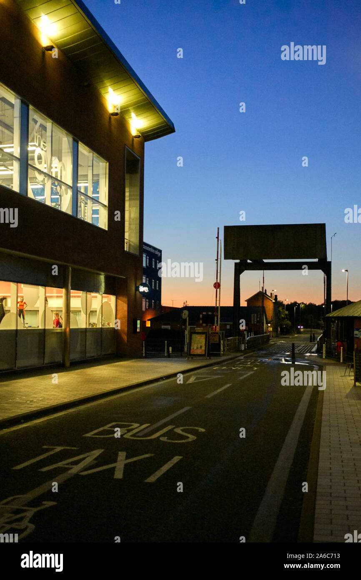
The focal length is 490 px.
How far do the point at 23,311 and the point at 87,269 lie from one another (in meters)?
4.73

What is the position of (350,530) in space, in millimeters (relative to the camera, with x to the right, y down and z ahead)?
(1482, 2092, 4309)

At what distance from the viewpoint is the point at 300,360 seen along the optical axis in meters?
28.4

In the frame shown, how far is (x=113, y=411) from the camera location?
34.8 feet

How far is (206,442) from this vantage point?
7809 millimetres

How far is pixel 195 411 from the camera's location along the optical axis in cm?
1065

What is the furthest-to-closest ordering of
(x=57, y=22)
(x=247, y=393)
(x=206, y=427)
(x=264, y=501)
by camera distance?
1. (x=57, y=22)
2. (x=247, y=393)
3. (x=206, y=427)
4. (x=264, y=501)

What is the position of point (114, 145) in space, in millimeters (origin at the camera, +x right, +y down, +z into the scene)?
(-3111, -6758, 23156)

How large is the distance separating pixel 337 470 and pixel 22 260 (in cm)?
1326

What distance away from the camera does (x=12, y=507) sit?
4980 mm

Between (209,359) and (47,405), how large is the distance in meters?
16.6

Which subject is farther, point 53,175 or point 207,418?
point 53,175

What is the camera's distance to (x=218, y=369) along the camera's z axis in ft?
70.6

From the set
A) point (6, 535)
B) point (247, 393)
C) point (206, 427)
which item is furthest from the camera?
point (247, 393)

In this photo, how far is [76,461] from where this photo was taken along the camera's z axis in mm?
6676

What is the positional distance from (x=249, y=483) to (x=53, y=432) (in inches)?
160

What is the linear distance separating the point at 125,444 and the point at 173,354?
2602 cm

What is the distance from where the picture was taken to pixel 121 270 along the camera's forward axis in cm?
2433

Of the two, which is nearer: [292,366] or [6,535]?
[6,535]

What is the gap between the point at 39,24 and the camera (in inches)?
646

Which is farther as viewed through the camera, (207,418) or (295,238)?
(295,238)

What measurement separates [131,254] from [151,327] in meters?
49.5

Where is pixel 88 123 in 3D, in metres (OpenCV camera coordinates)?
(-3.78, -6.82, 20.33)
